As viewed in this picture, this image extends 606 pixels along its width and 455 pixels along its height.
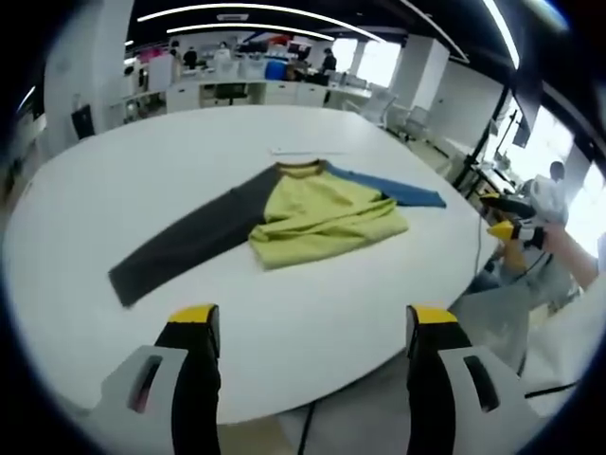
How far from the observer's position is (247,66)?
5.726 ft

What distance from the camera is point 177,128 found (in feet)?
2.049

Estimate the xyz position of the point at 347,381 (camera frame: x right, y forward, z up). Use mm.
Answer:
(49, 204, -213)

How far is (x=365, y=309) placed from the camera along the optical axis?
0.289 meters

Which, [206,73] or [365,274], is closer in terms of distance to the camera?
[365,274]

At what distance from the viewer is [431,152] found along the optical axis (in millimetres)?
3808

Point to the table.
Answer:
(114, 190)

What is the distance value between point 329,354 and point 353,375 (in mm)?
49

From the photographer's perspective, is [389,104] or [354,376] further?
[389,104]

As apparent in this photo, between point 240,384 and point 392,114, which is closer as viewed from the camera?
point 240,384

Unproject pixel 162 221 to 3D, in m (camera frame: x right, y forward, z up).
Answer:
(-0.294, 0.318, 0.002)

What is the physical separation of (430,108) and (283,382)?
5.136 m

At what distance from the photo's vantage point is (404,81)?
3.263m

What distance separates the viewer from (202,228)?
327 millimetres

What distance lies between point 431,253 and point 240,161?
1.787 ft

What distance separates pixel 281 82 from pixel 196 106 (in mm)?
1035

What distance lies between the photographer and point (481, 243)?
493mm

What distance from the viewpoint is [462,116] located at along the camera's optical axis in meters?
3.153
